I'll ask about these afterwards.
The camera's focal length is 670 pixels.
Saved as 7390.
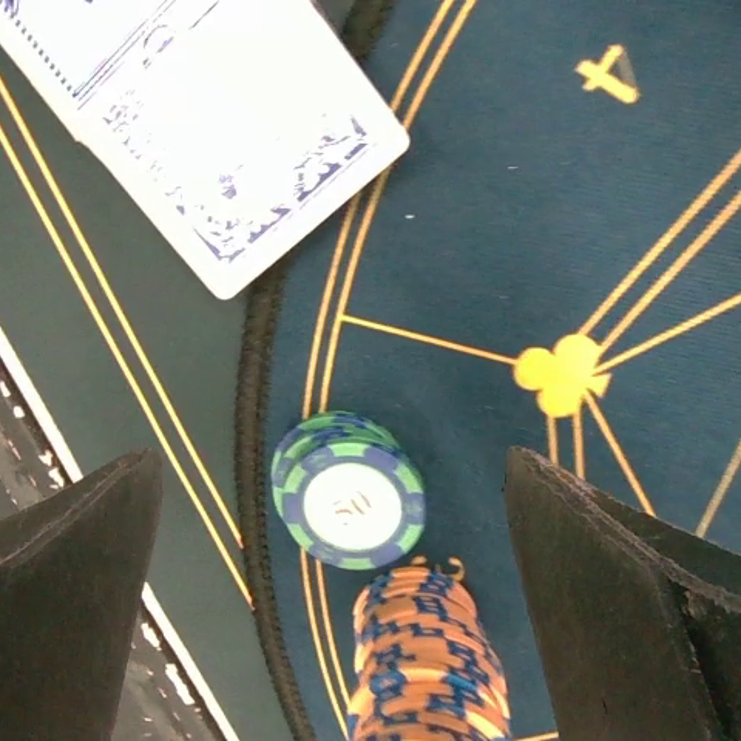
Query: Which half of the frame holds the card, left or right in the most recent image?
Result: Left.
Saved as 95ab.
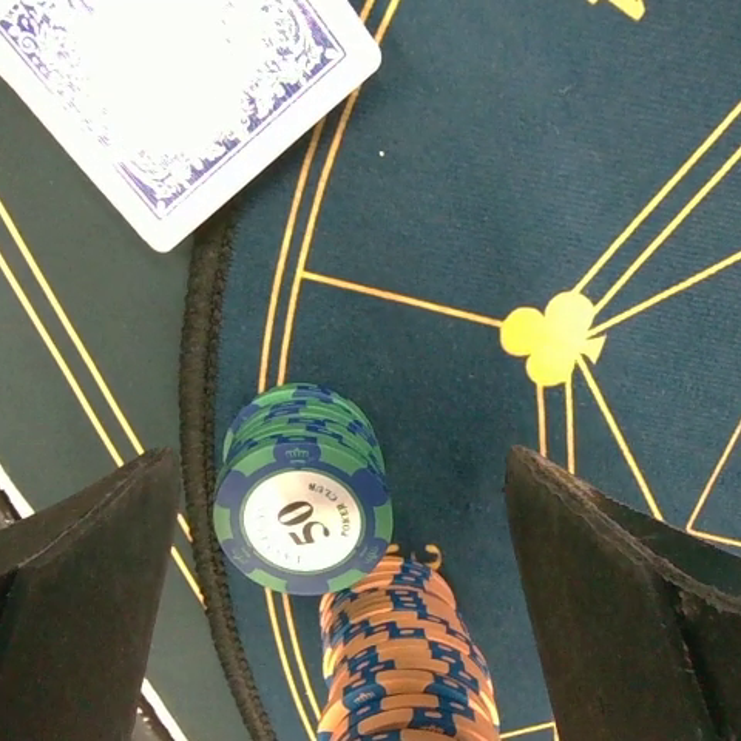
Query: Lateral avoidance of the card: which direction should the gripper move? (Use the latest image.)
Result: Right.
